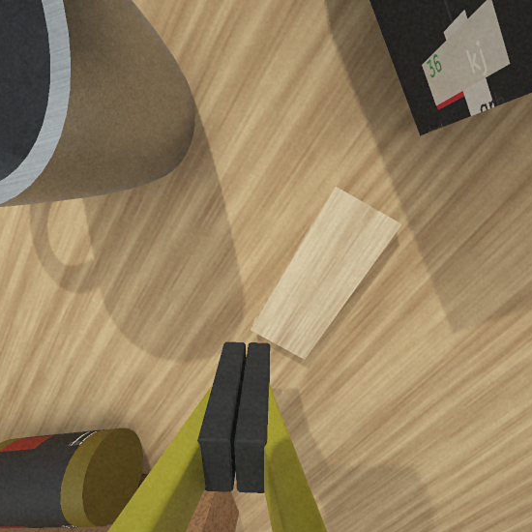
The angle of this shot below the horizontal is 71°.
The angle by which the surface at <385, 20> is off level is 90°.
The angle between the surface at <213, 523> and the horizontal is 90°.
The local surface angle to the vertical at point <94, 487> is 0°.
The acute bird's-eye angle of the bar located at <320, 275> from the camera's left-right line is 62°.
